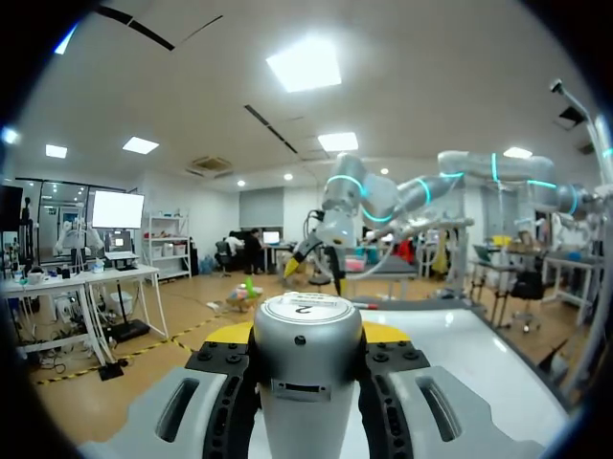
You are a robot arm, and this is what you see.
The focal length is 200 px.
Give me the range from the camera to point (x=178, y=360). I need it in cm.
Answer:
I'd estimate 120.8 cm.
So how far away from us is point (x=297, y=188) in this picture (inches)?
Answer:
Its depth is about 205.4 in.
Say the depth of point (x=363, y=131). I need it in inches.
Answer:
I'd say 109.5 in.
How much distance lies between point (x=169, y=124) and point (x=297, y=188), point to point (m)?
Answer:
The distance is about 3.607 m.
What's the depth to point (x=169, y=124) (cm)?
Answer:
The camera is 203.9 cm from point (x=169, y=124).
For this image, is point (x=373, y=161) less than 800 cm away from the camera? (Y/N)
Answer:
Y
